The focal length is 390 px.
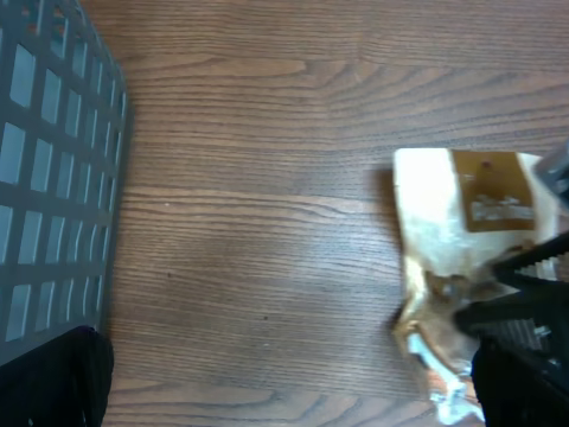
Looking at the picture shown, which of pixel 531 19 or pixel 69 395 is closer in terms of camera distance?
pixel 69 395

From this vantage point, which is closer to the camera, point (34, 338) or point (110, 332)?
point (34, 338)

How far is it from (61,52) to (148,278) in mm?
189

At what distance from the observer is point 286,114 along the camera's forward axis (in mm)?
344

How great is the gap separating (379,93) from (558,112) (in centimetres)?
16.0

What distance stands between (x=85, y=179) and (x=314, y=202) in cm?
17.7

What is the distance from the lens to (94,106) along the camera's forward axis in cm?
25.3

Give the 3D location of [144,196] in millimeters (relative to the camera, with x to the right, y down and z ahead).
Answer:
(-123, -15, 340)

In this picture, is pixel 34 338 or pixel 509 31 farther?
pixel 509 31

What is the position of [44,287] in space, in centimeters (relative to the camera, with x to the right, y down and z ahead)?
(-13.1, 4.1, 21.0)

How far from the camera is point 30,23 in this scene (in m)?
0.178

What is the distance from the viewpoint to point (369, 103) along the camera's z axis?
1.124ft

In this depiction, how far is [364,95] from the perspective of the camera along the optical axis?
344 millimetres

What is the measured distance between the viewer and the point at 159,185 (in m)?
0.340

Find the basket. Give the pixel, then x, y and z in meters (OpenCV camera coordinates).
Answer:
[4, 178], at (-0.123, -0.015, 0.169)

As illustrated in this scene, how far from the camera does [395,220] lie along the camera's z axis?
0.330m

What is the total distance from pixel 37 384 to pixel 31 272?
0.486 feet

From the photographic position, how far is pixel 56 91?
8.10 inches
